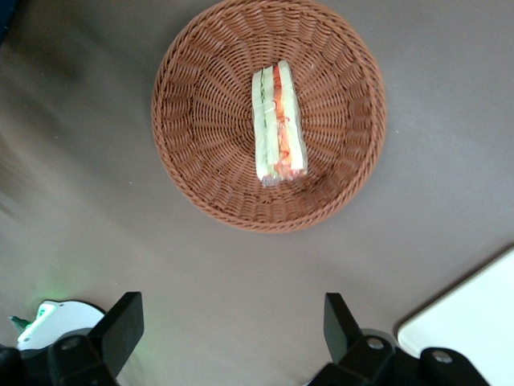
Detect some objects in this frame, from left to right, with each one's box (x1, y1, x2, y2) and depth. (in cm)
- brown wicker basket: [153, 0, 386, 232], 44.3 cm
- wrapped sandwich: [252, 60, 308, 186], 33.3 cm

